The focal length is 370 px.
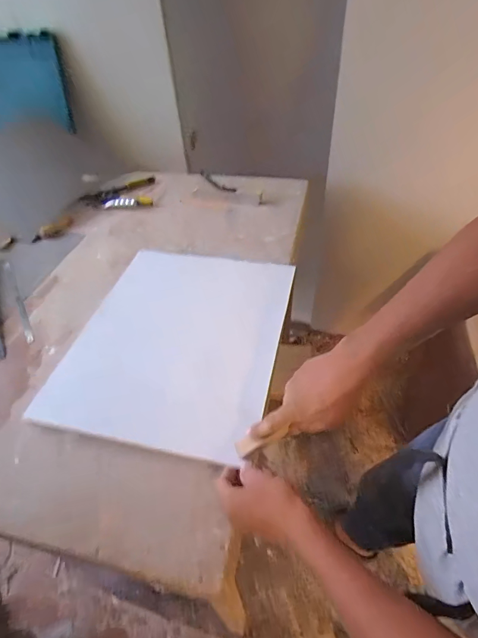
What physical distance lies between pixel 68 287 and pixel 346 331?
114.5 centimetres

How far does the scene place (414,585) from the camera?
1031 millimetres

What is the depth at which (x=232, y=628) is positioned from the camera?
1030 mm

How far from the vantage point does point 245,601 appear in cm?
107.2

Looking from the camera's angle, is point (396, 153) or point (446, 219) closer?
point (396, 153)

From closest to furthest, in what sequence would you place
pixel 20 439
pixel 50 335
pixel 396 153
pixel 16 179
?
pixel 20 439
pixel 50 335
pixel 396 153
pixel 16 179

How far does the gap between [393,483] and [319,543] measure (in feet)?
3.339

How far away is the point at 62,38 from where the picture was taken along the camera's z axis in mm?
1095

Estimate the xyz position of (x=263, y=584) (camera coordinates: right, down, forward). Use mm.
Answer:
(74, 799, 1104)

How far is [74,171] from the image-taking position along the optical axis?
4.447 feet

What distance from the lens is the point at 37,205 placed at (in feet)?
4.396

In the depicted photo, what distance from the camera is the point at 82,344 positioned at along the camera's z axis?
713 mm

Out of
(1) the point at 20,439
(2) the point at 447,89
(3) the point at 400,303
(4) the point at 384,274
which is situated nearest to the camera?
(3) the point at 400,303

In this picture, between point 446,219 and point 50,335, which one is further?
point 446,219

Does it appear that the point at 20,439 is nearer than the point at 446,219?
Yes

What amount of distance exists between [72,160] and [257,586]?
1.547 metres

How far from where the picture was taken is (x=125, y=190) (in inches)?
43.07

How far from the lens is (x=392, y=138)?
107.5 cm

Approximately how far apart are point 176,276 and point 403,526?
3.452 feet

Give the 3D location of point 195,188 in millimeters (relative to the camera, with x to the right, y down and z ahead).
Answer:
(-128, -381, 1068)

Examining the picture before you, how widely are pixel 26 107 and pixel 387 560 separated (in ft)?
6.539

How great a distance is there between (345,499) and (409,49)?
128.4 cm

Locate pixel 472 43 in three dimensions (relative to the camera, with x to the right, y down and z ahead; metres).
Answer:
(0.555, -0.654, 0.869)
